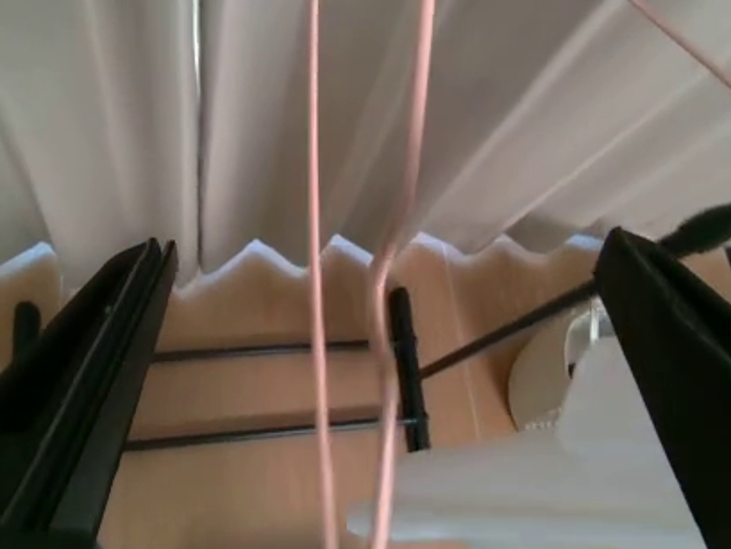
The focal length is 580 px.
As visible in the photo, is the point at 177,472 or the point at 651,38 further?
the point at 177,472

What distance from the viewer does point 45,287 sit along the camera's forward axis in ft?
3.586

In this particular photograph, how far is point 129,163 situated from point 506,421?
91.3 centimetres

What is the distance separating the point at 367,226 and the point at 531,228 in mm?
364

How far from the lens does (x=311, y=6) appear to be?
1.780ft

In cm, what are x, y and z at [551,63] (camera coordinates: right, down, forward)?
(21.6, -24.8, 68.9)

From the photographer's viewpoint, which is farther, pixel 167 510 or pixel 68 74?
pixel 167 510

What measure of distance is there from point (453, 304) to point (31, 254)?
2.895 feet

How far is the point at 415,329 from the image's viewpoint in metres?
1.260

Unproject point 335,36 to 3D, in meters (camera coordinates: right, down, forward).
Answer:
(-0.033, -0.248, 0.602)

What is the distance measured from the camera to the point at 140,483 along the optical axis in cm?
101.7

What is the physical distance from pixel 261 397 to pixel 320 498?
0.727ft

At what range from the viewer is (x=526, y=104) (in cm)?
77.6

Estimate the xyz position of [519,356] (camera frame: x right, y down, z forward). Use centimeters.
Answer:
(33.5, 18.1, 129.0)

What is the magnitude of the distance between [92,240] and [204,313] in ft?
0.842

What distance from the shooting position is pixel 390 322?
49.28 inches

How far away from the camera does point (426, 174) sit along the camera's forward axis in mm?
945

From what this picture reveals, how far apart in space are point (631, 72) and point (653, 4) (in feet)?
0.399

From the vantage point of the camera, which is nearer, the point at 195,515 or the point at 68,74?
the point at 68,74

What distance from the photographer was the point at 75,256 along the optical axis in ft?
3.531

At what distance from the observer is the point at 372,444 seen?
1.155 metres
